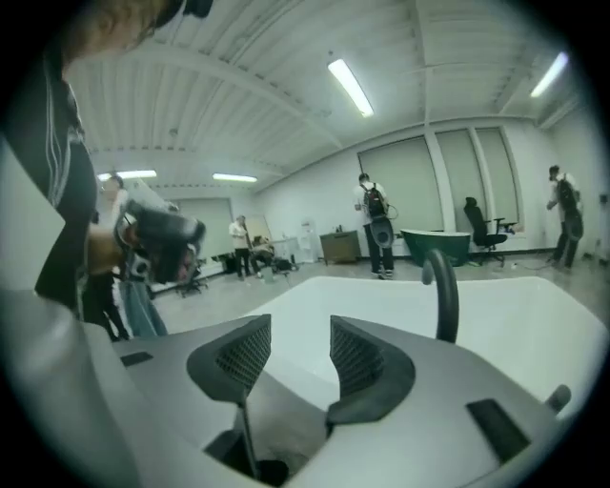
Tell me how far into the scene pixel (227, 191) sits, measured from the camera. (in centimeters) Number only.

454.5

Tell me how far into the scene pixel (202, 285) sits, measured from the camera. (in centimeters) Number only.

296.7

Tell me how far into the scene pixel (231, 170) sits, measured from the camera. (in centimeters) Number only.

337.7

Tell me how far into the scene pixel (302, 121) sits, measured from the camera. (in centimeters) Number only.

209.8

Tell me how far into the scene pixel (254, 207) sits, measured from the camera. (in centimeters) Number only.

525.1

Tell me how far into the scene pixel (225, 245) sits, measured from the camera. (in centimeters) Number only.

458.2

